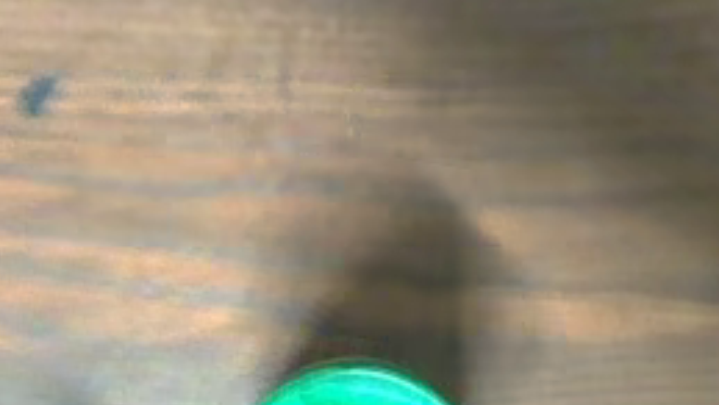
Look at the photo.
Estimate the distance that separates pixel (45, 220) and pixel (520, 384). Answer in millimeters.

about 163 mm

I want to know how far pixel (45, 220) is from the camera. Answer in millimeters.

about 297 mm

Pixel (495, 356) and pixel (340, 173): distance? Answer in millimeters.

about 79 mm

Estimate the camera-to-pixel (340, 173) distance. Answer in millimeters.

about 300 mm

